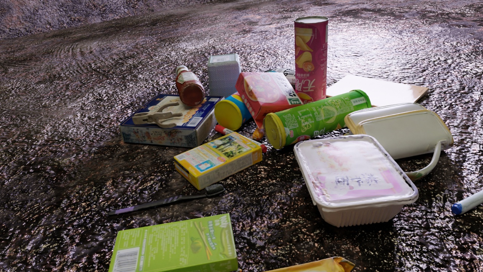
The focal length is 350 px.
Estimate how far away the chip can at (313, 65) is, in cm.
73.9
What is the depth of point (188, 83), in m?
0.809
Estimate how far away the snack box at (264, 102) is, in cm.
73.4
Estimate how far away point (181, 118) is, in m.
0.764
